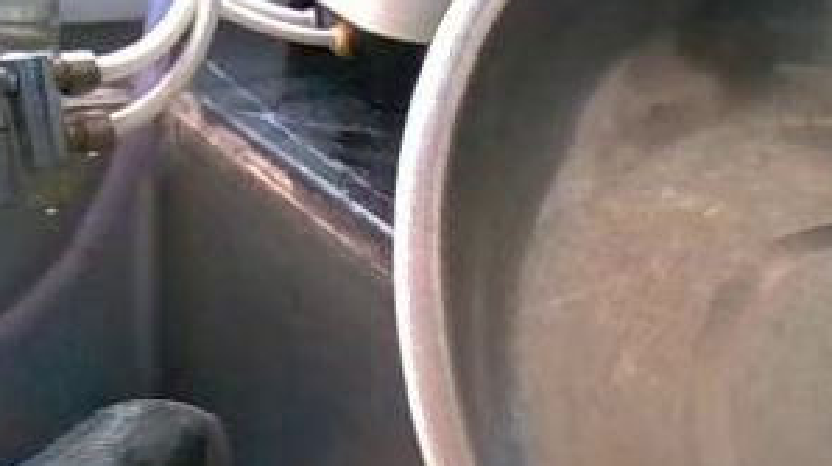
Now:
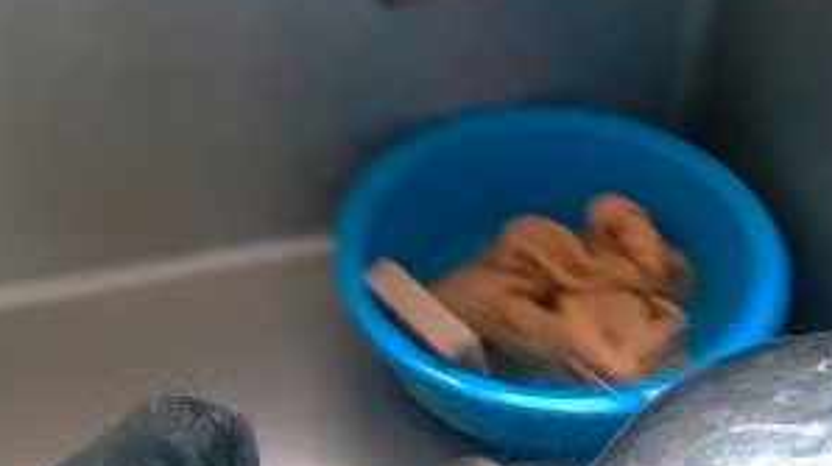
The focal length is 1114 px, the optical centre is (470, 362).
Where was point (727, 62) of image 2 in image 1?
hidden
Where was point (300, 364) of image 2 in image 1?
out of view
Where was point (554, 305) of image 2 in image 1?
out of view
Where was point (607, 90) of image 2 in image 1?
hidden
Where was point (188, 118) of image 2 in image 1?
out of view
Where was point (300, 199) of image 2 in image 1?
out of view
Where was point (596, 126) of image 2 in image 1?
out of view
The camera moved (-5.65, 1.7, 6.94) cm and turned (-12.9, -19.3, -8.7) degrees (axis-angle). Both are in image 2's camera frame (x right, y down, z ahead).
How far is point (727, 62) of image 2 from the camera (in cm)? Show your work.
In image 1: hidden, so can't triangulate
Depth: about 43.4 cm
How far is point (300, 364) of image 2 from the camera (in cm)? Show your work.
In image 1: out of view, so can't triangulate
Depth: about 43.3 cm
